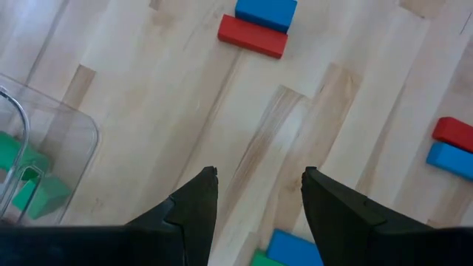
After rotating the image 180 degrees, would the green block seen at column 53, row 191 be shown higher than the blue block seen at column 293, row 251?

no

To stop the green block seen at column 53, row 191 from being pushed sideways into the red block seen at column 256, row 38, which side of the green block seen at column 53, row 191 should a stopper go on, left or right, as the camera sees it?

right

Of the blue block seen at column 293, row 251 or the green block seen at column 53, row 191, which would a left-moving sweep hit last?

the green block

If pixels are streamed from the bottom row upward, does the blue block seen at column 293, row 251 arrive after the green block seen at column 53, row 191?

no

